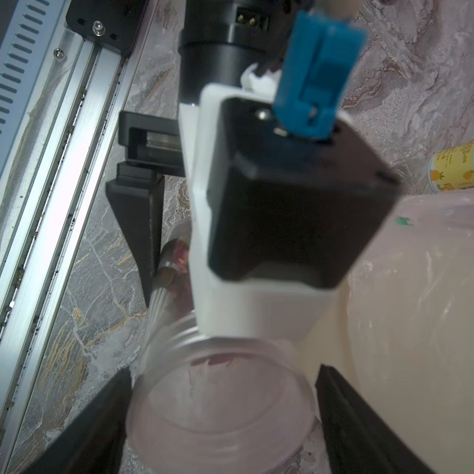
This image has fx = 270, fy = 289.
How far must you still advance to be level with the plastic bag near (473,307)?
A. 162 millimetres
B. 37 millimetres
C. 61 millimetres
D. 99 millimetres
B

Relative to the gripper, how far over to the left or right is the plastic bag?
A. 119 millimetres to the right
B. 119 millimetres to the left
A

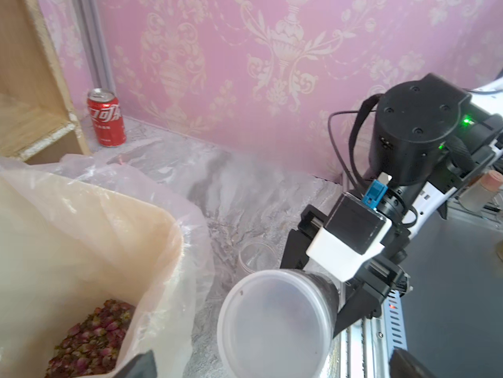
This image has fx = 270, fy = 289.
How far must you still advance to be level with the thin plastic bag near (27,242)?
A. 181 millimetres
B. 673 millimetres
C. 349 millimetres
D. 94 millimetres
A

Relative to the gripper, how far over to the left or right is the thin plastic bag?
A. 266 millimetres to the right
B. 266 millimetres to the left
B

